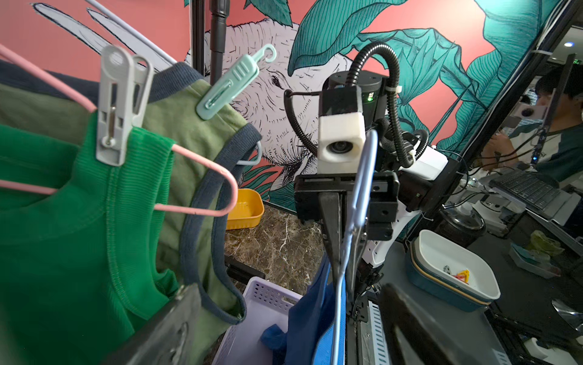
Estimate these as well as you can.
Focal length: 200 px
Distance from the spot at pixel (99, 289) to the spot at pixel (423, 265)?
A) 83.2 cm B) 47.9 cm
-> A) 83.2 cm
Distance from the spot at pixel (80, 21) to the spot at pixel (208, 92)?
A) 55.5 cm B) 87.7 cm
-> A) 55.5 cm
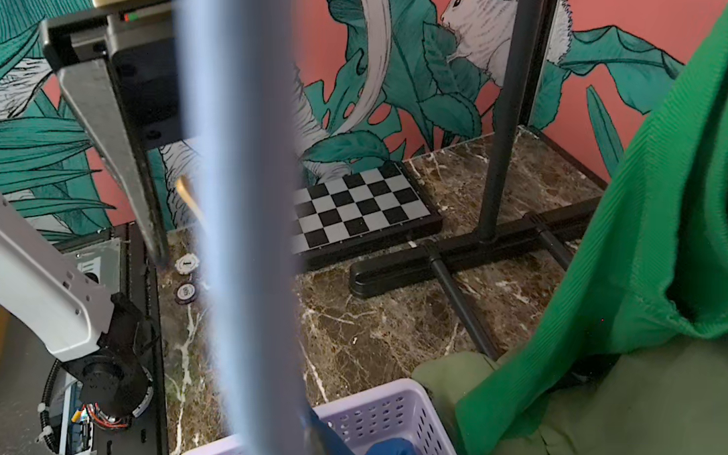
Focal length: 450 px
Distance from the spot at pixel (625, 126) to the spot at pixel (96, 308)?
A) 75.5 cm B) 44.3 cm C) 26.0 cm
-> A) 75.5 cm
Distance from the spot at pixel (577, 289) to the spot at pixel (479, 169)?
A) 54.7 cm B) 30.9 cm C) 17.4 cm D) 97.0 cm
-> A) 54.7 cm
